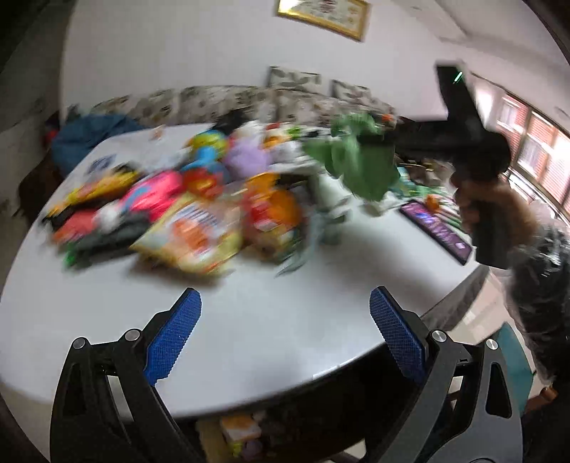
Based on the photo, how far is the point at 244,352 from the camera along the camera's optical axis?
0.15 meters

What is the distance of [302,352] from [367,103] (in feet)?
8.27

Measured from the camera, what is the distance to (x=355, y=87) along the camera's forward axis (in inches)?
74.36

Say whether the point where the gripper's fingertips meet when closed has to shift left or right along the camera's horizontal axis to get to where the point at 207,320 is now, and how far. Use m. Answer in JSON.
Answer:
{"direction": "left", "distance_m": 0.065}

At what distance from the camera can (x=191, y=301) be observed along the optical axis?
0.10 m

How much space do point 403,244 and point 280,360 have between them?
0.24m

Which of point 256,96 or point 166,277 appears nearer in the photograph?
point 166,277

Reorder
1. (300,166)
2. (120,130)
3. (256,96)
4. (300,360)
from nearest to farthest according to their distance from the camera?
(300,360), (300,166), (120,130), (256,96)

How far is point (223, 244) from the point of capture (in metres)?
0.21

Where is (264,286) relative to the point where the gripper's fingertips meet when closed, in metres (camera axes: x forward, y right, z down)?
(0.072, -0.021, 0.017)

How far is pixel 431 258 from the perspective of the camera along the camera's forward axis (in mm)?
275

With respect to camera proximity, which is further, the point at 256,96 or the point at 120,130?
the point at 256,96

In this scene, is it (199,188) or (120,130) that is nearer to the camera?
(199,188)

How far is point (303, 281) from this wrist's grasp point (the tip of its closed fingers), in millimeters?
86

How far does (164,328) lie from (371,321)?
0.18 m

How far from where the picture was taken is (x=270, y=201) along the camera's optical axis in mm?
246

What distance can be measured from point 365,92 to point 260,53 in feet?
4.00

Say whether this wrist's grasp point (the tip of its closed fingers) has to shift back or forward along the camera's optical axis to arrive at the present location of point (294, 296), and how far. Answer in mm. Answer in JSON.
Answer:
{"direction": "forward", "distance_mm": 68}

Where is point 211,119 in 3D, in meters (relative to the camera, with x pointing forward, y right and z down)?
(1.449, -0.570, -0.852)

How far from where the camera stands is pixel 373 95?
6.717 ft

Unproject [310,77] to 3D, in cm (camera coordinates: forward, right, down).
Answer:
(165.1, 21.6, -141.4)

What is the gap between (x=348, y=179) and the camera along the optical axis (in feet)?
0.78

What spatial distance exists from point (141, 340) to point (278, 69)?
209.9cm

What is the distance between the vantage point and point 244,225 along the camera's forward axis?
0.708 feet

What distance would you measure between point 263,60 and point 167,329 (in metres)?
2.07

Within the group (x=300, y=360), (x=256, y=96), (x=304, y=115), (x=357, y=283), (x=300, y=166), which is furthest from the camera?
(x=304, y=115)

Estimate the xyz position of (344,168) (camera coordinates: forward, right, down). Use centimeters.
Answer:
(24.3, 6.8, -7.4)
